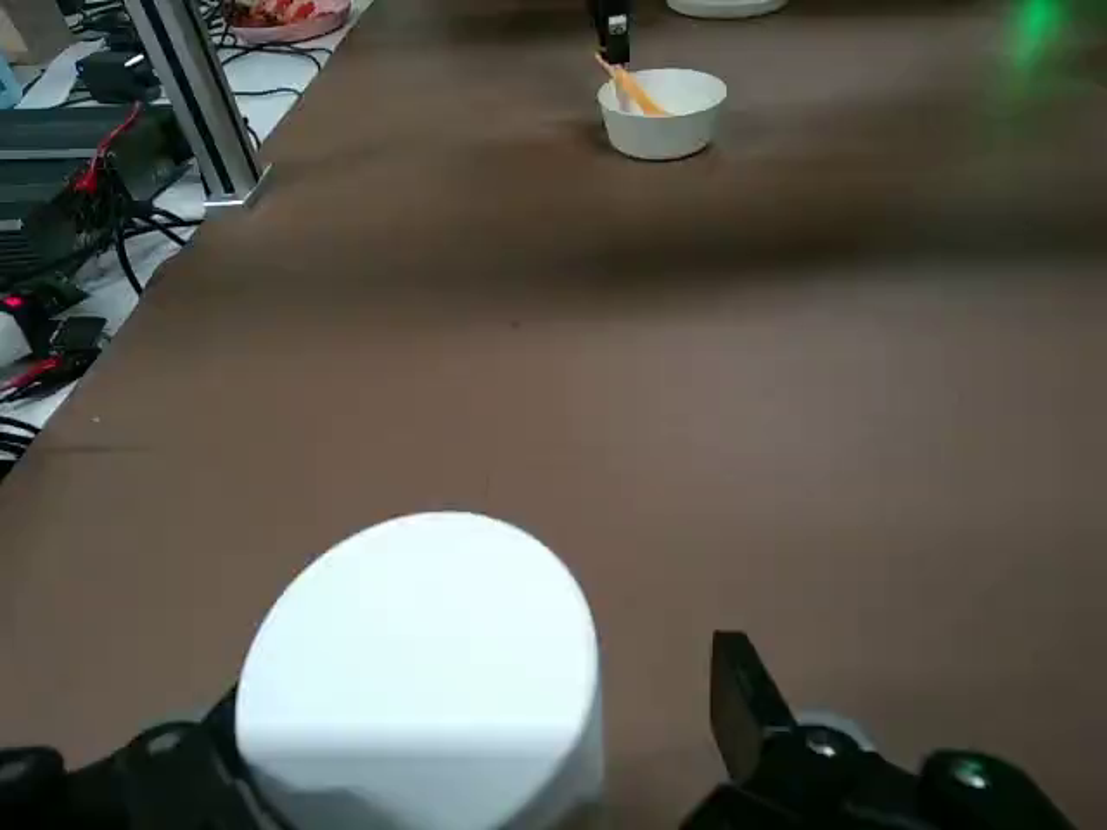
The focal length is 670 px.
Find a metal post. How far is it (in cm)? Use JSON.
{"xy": [170, 26], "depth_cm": 52.9}
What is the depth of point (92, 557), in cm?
35.1
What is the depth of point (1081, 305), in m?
0.431
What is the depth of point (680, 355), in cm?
42.7
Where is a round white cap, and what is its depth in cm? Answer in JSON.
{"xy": [421, 682], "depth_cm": 10.7}
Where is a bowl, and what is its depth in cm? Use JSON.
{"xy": [689, 94], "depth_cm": 65.0}
